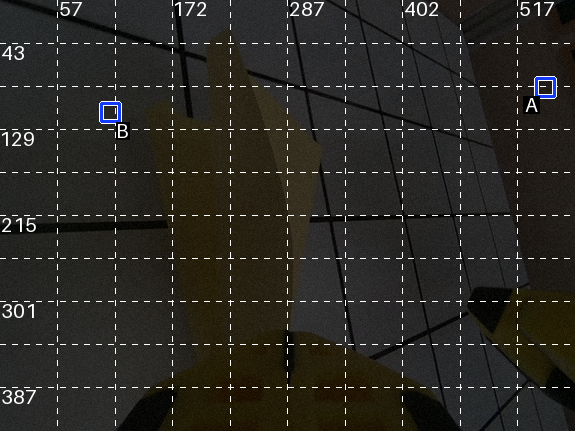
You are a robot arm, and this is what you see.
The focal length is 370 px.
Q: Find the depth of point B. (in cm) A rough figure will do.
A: approximately 17 cm
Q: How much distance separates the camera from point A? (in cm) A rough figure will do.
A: approximately 55 cm
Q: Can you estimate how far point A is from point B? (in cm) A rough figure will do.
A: approximately 63 cm
